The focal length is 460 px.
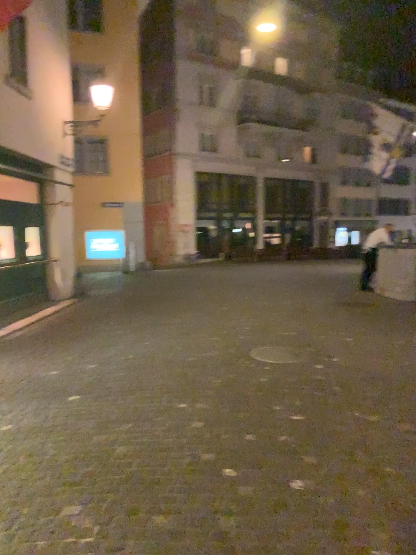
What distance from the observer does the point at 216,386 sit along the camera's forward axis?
449cm

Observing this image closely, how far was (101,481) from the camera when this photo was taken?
2846 millimetres

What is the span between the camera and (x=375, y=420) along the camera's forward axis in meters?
3.73

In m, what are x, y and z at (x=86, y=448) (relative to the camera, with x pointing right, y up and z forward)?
(-0.86, -1.27, 3.30)

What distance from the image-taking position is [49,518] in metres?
2.50

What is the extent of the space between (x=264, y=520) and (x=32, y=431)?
2.07 m

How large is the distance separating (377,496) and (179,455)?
4.16ft

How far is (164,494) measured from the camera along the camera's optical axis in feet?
8.82

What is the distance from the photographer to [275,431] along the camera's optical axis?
3527 mm

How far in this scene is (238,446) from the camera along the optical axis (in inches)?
129

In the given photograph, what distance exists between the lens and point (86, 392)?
174 inches

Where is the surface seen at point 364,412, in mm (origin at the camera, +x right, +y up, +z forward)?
(1329, -1189, 3900)

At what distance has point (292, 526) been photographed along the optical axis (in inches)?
95.1

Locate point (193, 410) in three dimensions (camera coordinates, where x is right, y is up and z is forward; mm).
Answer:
(-122, -1181, 3934)
